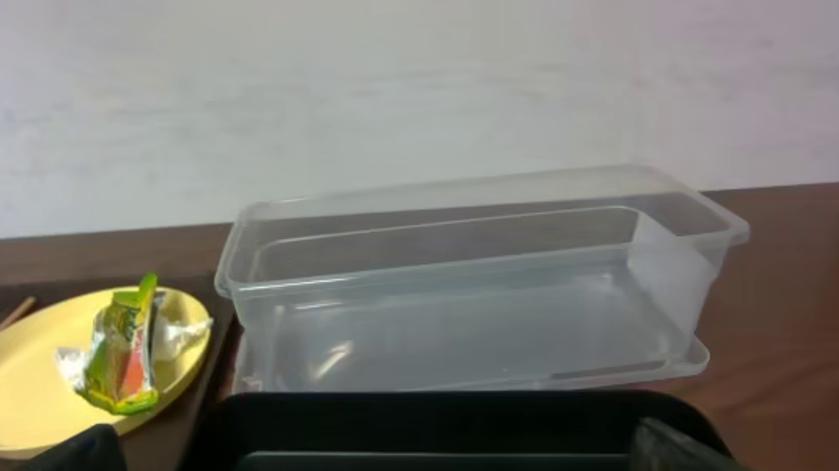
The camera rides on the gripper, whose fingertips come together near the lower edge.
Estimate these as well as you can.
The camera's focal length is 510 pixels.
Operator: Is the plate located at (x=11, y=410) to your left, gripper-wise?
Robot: yes
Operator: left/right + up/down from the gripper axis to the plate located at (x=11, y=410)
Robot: left by 9.7 inches, then down by 6.2 inches
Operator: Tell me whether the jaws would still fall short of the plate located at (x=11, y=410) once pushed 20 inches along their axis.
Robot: no
